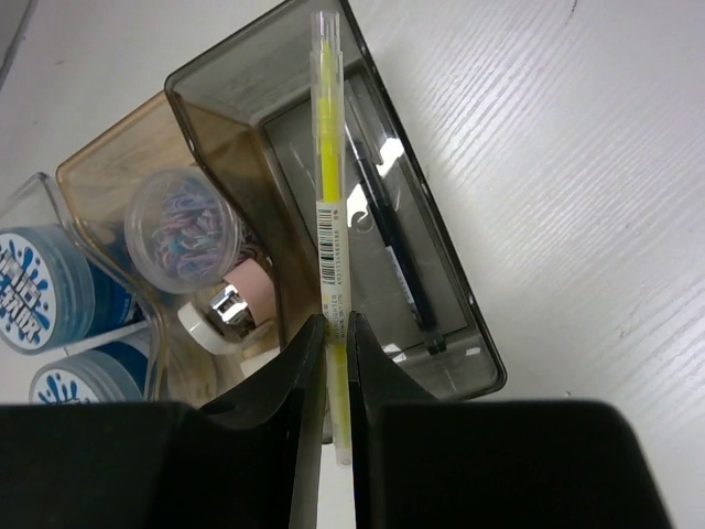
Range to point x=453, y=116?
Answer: 20.5 centimeters
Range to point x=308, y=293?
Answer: 22.0 centimeters
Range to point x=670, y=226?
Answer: 18.4 centimeters
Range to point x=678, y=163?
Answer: 18.0 centimeters
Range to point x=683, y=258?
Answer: 18.4 centimeters
